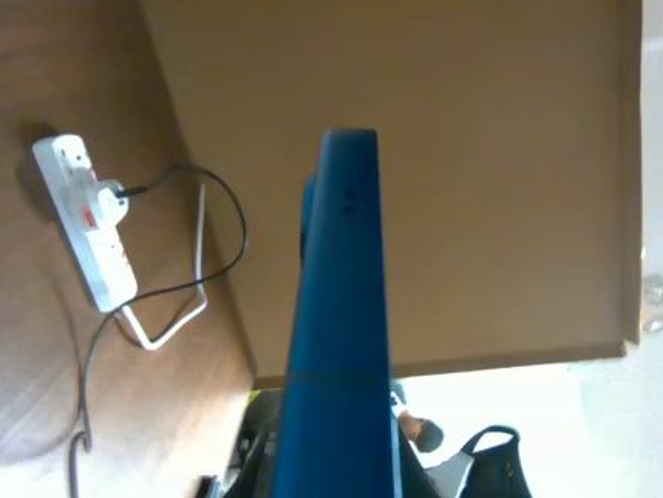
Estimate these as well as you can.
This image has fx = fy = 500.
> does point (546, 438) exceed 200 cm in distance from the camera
yep
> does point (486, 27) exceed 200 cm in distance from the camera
nope
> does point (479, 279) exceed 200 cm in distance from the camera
nope
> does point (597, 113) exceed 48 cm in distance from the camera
yep
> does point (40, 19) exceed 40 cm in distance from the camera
yep
